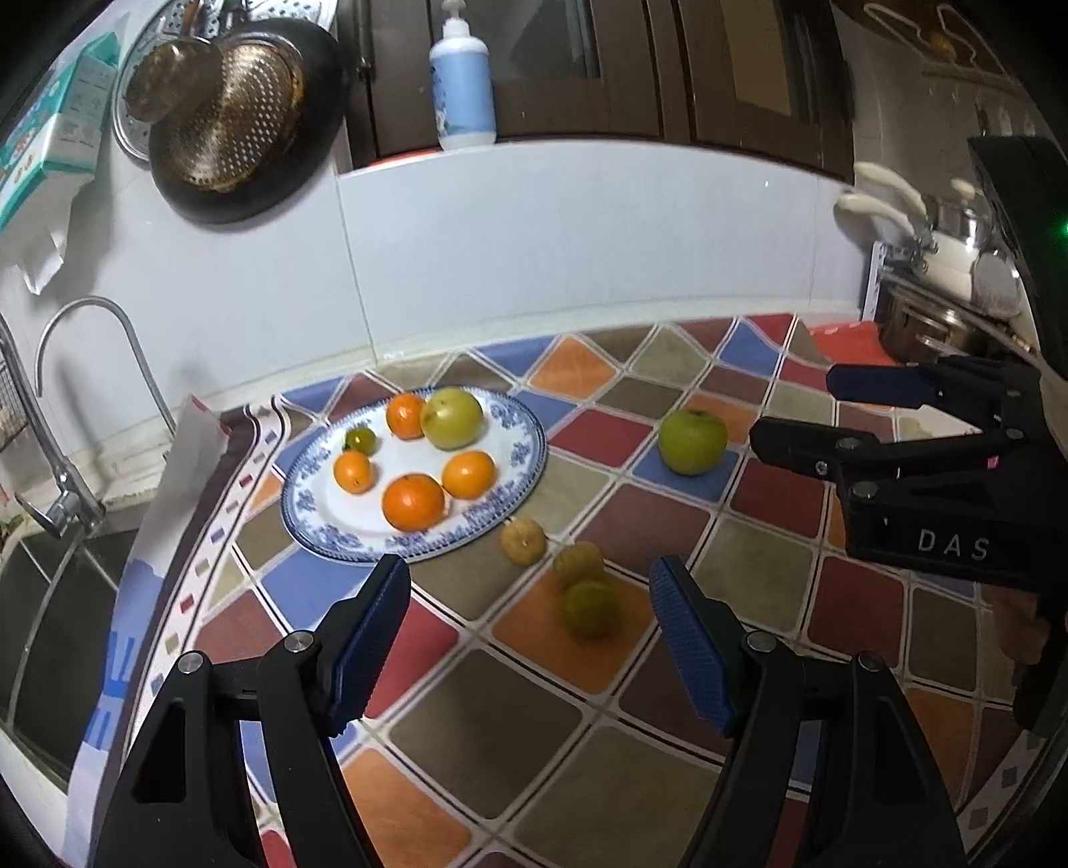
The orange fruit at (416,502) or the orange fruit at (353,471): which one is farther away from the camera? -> orange fruit at (353,471)
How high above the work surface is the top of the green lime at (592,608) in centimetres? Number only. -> 2.4
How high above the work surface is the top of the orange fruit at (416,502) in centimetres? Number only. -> 3.6
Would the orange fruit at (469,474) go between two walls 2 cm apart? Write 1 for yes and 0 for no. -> 0
